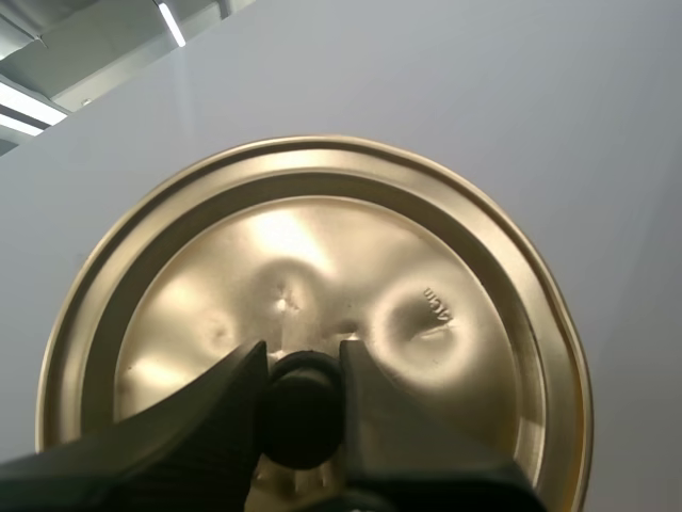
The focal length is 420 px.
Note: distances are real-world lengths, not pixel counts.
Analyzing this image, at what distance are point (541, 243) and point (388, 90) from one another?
0.221 meters

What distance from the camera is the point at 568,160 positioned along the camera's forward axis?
425 mm

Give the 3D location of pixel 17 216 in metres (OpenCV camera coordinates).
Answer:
(-0.284, -0.033, 0.351)

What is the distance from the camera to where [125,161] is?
0.364 meters

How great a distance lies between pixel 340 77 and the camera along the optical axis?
38.5 centimetres

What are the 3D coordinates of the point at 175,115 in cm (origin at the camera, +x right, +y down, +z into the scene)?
(-15.5, -12.4, 36.8)

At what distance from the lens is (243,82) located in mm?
375

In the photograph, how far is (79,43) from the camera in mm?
1297

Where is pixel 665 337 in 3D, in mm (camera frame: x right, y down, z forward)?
(363, 95, 470)

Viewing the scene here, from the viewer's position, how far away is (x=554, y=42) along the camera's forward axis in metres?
0.412

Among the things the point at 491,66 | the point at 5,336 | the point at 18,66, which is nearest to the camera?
the point at 5,336

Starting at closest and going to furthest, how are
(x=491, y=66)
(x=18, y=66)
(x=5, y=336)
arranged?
(x=5, y=336) < (x=491, y=66) < (x=18, y=66)

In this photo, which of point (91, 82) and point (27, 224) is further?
point (91, 82)

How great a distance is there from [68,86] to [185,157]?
1.266m

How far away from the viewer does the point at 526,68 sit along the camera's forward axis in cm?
40.9

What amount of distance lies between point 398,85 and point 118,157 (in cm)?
26.3

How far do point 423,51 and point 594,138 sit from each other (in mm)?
200

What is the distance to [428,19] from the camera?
1.287 ft

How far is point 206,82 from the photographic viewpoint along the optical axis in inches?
14.60

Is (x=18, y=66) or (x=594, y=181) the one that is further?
(x=18, y=66)

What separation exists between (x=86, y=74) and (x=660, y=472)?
167.6 centimetres

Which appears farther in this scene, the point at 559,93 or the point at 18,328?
the point at 559,93

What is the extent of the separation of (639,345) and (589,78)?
11.75 inches
